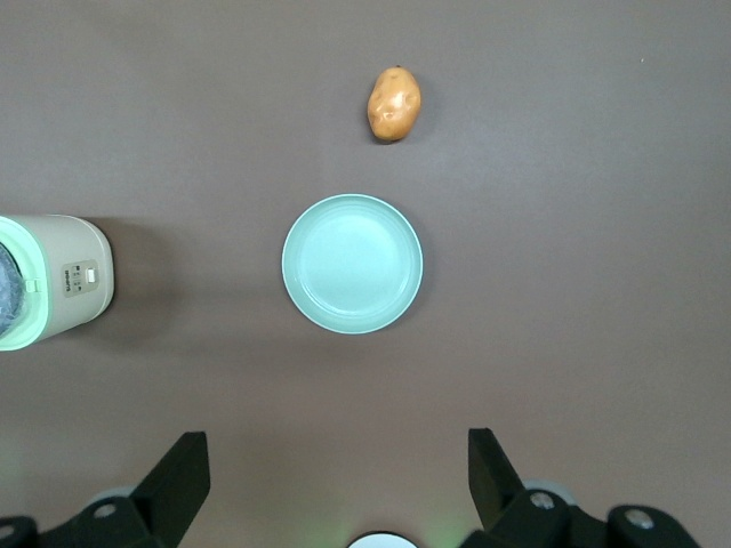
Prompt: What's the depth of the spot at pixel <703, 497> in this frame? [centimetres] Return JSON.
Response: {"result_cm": 66.6}

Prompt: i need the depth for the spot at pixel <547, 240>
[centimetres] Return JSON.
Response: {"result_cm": 62.3}

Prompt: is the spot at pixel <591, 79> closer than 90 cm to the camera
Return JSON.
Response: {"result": true}

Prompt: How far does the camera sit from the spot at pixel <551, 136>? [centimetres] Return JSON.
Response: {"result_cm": 60.4}

